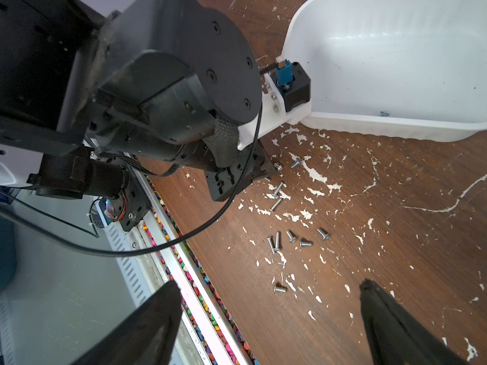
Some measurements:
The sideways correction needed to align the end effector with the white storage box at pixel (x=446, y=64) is 0.218m to the right.
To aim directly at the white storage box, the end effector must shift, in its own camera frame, up.
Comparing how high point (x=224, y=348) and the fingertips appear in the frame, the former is lower.
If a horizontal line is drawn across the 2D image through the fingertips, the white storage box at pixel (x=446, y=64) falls above it.
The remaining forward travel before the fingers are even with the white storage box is 0.223m.
